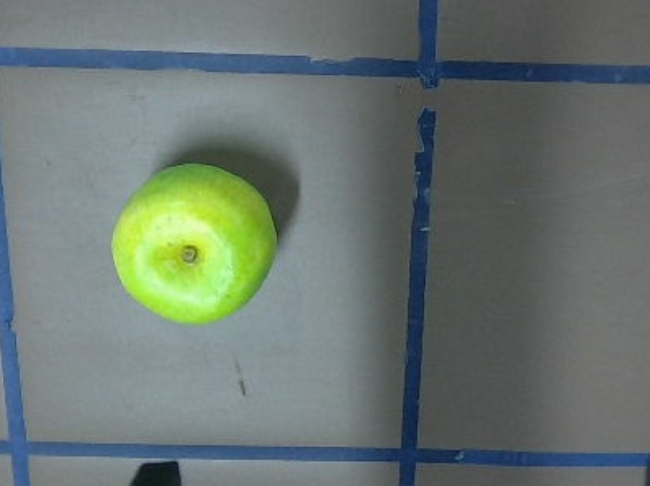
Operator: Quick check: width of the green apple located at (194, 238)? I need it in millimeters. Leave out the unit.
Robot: 76
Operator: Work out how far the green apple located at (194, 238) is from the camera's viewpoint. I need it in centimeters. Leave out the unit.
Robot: 36.7
